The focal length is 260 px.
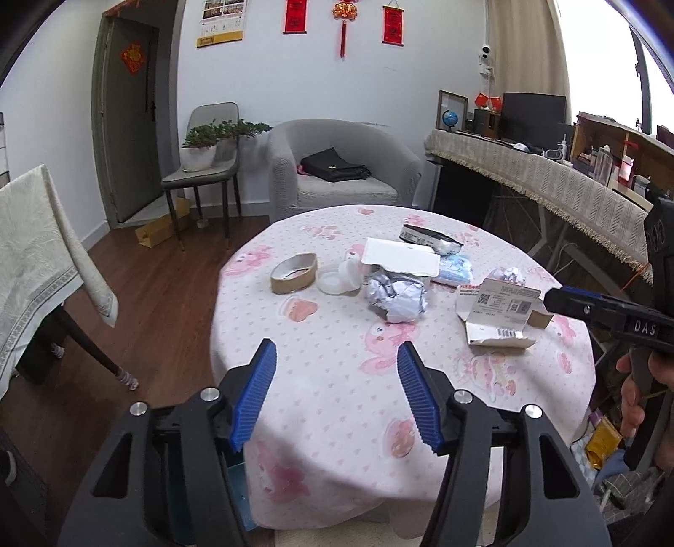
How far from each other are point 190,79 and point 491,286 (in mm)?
1919

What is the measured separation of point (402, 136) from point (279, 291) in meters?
1.68

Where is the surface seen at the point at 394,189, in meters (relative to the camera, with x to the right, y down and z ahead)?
(0.294, -0.438, 1.190)

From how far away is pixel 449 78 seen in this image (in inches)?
49.37

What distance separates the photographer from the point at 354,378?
0.598 ft

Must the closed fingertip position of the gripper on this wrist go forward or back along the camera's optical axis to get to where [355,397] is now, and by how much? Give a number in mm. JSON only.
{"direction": "forward", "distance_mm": 38}

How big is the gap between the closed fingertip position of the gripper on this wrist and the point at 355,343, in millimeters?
84

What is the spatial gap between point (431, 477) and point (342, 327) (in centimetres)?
14.4

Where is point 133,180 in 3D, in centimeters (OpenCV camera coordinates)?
(-190.0, -93.1, 176.2)

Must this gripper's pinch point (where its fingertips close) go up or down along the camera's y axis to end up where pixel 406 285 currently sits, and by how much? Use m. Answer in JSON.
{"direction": "up", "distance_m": 0.029}

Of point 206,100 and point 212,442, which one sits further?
point 206,100

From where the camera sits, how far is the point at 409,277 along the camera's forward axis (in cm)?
23.0

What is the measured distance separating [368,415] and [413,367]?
0.279ft

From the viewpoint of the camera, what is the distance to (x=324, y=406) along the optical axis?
162 mm

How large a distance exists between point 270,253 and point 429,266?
0.19 metres

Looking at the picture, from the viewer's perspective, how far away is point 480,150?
1050 millimetres

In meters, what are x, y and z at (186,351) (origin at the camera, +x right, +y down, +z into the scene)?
(-0.518, 0.253, 0.775)

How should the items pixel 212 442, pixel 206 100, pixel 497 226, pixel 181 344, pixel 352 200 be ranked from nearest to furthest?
pixel 212 442 < pixel 181 344 < pixel 352 200 < pixel 206 100 < pixel 497 226

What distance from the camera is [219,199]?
64.59 inches

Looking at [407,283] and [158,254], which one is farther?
[158,254]

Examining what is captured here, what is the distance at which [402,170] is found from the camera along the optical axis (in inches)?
44.15

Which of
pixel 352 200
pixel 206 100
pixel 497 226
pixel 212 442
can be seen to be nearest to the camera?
pixel 212 442

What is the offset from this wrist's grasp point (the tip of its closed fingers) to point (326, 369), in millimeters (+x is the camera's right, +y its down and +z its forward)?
(-6, 34, 58)

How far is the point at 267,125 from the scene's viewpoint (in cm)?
127.5

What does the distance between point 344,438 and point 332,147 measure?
1555mm

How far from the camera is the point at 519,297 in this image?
20.3cm

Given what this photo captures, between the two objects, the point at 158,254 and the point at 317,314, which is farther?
the point at 158,254
